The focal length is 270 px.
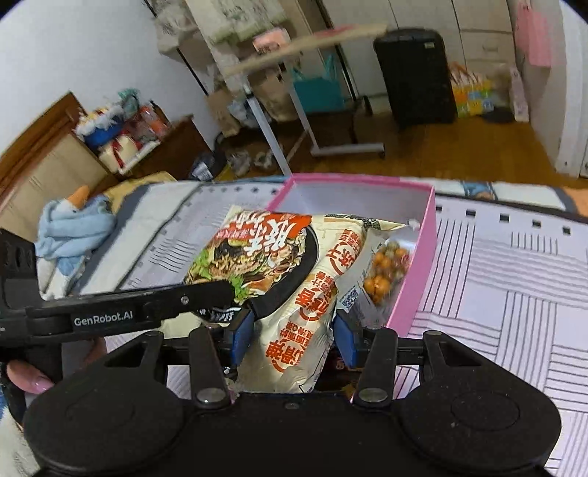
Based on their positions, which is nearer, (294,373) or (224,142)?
(294,373)

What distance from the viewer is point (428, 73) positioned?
3.259 feet

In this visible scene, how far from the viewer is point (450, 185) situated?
1.318ft

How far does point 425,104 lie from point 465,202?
1.14 m

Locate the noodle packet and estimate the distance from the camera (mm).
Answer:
(294, 278), 143 mm

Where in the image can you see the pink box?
[415, 278]

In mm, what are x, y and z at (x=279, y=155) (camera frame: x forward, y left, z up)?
(1039, 48, 399)

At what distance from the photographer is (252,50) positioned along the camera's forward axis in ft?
3.76

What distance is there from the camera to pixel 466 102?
1.09 metres

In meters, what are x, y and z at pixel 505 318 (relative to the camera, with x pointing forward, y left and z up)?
(0.230, -0.236, -0.069)

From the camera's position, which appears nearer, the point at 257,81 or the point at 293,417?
the point at 293,417

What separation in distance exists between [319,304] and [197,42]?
1898 mm

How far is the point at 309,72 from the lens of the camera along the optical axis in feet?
4.69

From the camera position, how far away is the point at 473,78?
100.2 cm

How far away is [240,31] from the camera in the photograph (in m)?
0.97

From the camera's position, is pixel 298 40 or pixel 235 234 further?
pixel 298 40

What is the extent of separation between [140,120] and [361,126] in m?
1.21

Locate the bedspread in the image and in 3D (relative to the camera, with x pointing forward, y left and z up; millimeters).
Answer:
[515,293], at (237, -259, -44)

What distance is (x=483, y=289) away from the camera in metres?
0.26

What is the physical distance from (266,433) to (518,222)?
1.344ft
